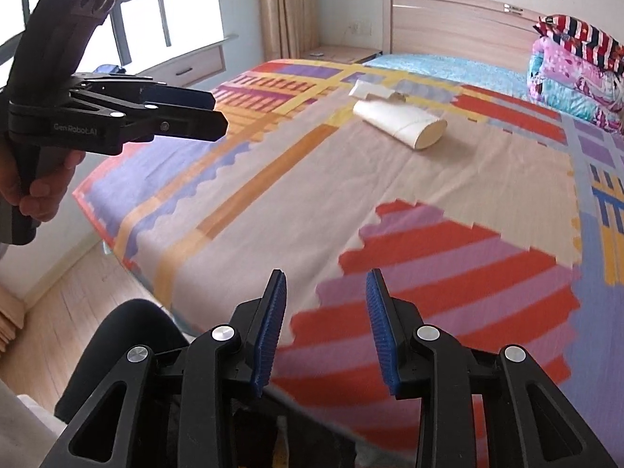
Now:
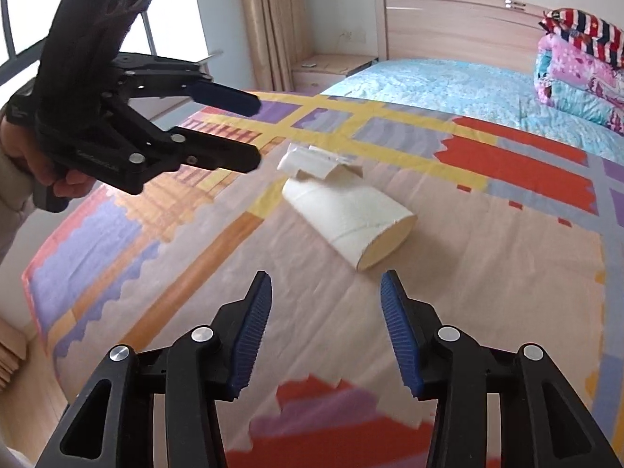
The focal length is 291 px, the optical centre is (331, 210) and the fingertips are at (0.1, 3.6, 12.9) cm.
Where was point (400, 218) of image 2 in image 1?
[438, 119]
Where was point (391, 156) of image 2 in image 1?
[420, 101]
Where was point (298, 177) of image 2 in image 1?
[366, 99]
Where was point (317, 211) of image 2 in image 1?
[383, 116]
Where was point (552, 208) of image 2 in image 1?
[533, 136]
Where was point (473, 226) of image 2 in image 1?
[481, 137]
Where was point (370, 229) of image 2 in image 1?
[421, 123]
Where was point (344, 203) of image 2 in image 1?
[402, 110]
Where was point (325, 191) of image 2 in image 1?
[388, 105]
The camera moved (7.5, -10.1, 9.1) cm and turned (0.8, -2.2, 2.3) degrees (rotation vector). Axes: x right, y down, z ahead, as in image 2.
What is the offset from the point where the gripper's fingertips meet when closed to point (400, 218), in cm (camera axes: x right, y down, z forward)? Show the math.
In image 1: (438, 119)
Lens distortion: too large to triangulate
Depth by eye ≈ 18.5 cm
Right of the camera = (x - centre x) × depth / focal length = (400 - 331) × 18.5 / 291 = 4.4 cm
Down from the camera = (y - centre y) × depth / focal length = (218 - 210) × 18.5 / 291 = 0.5 cm
Offset = (right, down, depth) - fingertips = (4.4, 0.5, 18.5) - (0.1, 3.6, 12.9) = (4.3, -3.1, 5.6) cm
If I closed now, would that point be between the fingertips? no
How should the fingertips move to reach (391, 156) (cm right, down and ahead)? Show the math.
In image 1: (420, 101)
Lens distortion: too large to triangulate
Depth by eye ≈ 28.5 cm
Right of the camera ≈ 6.1 cm
Down from the camera ≈ -5.4 cm
Offset = (right, down, depth) - fingertips = (6.1, -5.4, 28.5) - (0.1, 3.6, 12.9) = (6.0, -9.0, 15.6) cm
If I closed now, would that point be between the fingertips? no
